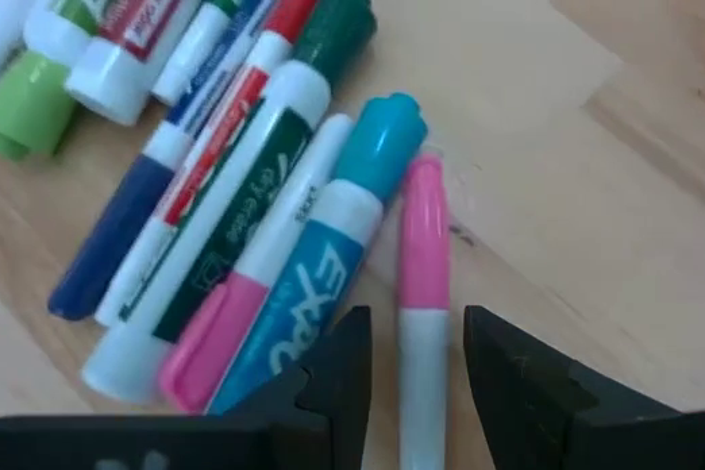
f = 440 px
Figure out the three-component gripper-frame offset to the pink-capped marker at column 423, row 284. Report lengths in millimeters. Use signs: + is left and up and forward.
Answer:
[-1, 10, -1]
